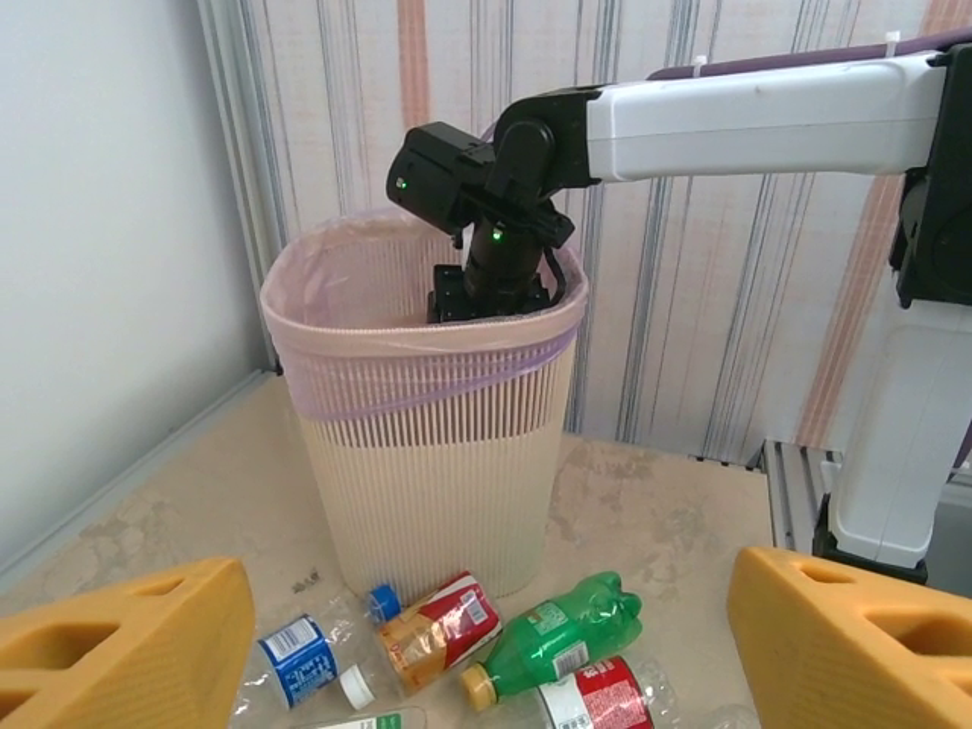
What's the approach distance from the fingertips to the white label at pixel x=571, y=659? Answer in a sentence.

In the gripper's forward direction, the gap from the tips to the white label at pixel x=571, y=659 measures 9.4 inches.

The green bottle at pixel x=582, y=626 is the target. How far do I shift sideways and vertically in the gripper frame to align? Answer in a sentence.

Aligning the claw with the green bottle at pixel x=582, y=626 in gripper coordinates takes 3.1 inches right and 12.7 inches down.

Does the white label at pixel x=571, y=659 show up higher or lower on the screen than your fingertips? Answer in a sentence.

The white label at pixel x=571, y=659 is lower in the picture.

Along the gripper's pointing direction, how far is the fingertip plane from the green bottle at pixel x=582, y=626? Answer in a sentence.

Only counting the approach direction, the green bottle at pixel x=582, y=626 is forward of the fingertip plane by 10.2 inches.

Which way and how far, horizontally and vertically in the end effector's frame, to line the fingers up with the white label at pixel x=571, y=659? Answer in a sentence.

The alignment correction needed for the white label at pixel x=571, y=659 in the gripper's own frame is 2.7 inches right and 13.2 inches down.

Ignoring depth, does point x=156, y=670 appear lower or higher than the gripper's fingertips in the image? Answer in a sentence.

Point x=156, y=670 is lower in the image.

